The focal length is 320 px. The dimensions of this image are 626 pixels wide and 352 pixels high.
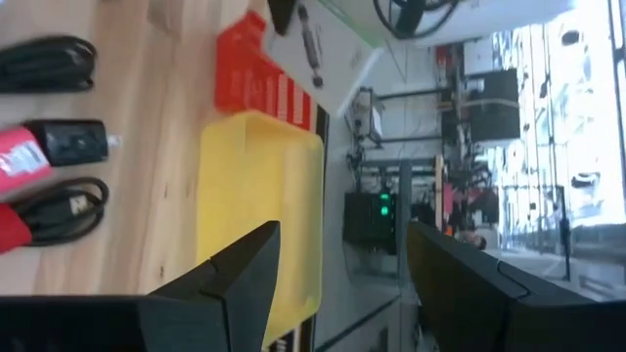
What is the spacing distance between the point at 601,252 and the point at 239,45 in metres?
3.778

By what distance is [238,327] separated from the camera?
0.214 ft

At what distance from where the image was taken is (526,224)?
305.8 cm

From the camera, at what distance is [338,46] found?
0.283 meters

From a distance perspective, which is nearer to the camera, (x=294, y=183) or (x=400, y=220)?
(x=294, y=183)

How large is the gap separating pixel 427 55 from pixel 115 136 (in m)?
3.747

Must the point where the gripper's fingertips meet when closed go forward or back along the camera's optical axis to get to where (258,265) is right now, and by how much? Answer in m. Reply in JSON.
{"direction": "back", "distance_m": 0.031}

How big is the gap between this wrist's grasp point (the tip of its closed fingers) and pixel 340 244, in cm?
286.8

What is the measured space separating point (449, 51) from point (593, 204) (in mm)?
2032

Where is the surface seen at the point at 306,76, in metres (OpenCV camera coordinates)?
(-0.008, -0.098, 0.307)

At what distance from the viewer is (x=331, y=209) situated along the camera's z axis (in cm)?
273.3

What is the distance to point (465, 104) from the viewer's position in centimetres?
305.2

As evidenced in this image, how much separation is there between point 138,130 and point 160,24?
0.109 metres

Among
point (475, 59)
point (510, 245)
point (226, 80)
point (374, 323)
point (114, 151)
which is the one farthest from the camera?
point (374, 323)

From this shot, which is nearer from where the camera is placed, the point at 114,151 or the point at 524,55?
the point at 114,151

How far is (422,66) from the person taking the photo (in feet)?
11.401

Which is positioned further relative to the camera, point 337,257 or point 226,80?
point 337,257

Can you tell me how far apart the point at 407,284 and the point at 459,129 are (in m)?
1.580

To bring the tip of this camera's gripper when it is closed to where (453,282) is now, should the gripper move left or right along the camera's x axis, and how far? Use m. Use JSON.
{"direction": "right", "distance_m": 0.023}

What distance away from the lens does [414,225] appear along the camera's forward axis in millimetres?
101

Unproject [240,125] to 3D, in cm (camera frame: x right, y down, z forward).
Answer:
(-7.5, -5.3, 32.1)

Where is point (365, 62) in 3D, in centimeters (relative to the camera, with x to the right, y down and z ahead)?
(4.4, -10.1, 27.7)

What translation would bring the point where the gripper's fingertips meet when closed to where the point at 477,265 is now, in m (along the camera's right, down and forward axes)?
(0.027, 0.001, -0.037)

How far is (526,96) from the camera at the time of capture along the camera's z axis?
3235 mm

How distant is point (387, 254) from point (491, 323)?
129.84 inches

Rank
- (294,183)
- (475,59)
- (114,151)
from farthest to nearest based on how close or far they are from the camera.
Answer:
(475,59) → (294,183) → (114,151)

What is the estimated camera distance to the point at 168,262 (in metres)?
0.314
